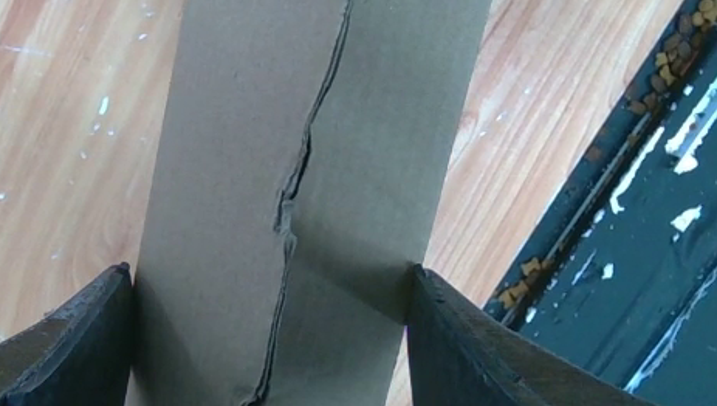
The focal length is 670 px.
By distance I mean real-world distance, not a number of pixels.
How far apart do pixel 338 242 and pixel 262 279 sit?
18 millimetres

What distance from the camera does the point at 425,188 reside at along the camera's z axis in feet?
0.445

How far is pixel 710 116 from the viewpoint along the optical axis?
0.337m

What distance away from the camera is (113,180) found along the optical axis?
319 millimetres

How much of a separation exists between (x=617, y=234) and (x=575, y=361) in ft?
0.221

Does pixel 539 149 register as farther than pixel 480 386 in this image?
Yes

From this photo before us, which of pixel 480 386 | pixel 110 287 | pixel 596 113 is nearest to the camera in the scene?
pixel 480 386

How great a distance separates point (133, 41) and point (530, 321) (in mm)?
239

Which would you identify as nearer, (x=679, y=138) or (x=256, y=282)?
(x=256, y=282)

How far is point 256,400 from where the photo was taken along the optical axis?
0.361 feet

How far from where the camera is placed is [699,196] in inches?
13.46

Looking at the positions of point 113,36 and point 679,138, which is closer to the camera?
point 113,36

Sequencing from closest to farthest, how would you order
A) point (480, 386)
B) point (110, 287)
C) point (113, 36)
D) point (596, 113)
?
point (480, 386) < point (110, 287) < point (113, 36) < point (596, 113)

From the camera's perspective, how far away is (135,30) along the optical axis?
0.307 meters

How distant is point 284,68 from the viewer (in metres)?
0.111

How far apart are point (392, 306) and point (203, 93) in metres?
0.057

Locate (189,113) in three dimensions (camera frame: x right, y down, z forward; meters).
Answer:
(-0.032, -0.017, 0.125)

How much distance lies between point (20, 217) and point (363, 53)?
267 mm

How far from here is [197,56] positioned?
0.124 m

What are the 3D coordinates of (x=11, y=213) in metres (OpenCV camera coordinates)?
(-0.174, 0.005, 0.317)

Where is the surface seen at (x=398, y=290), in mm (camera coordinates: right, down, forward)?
(8, 18, 139)

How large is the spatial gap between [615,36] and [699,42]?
4.8 cm

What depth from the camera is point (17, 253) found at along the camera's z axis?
32.1 cm
